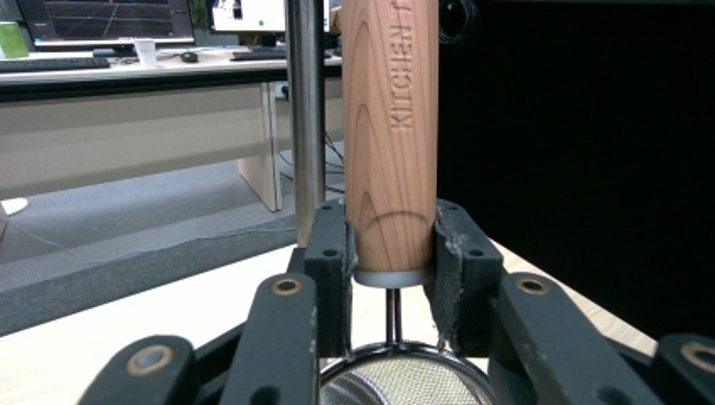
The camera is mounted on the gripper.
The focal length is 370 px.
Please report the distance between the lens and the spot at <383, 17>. 89mm
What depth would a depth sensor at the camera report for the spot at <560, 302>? 70mm
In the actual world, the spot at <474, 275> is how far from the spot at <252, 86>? 1720mm
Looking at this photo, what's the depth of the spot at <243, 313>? 466mm
